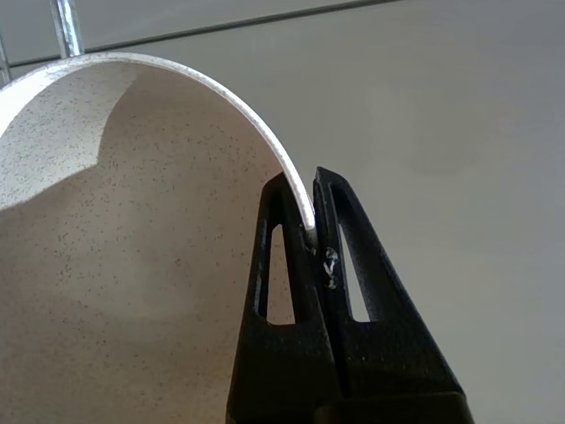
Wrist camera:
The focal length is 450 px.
Now find how far the cream-white bowl seen at (101,266) is from the point at (168,53). I need it in cm. Just the number. Answer: 14.0
The point at (413,192) further away than the cream-white bowl seen at (101,266)? Answer: yes
How much further from the lens than the point at (122,189) is the point at (131,18) in cm? Just the number. Answer: 8.9
I'm trying to figure out if the point at (163,134) or the point at (513,338) is closer to the camera. Which? Answer: point at (163,134)
What's the camera's distance to the point at (544,246) in cm? Just the number. Answer: 21.8
